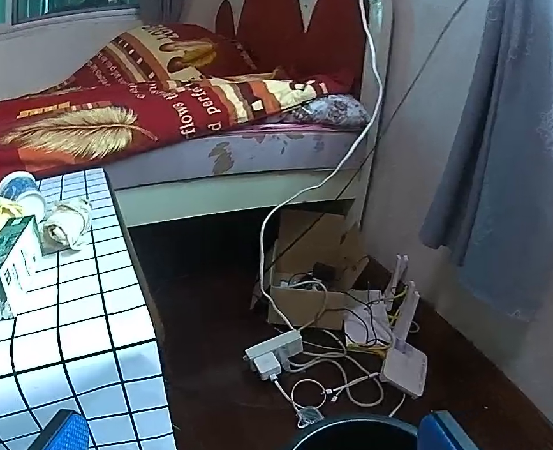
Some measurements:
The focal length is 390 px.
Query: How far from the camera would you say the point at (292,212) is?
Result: 115.6 cm
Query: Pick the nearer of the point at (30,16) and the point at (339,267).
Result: the point at (339,267)
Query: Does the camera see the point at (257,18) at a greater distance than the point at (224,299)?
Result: yep
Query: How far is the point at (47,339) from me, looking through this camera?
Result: 28.0 cm
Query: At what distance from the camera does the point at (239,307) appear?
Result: 104.7 cm
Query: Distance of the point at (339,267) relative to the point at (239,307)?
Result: 30.9 cm
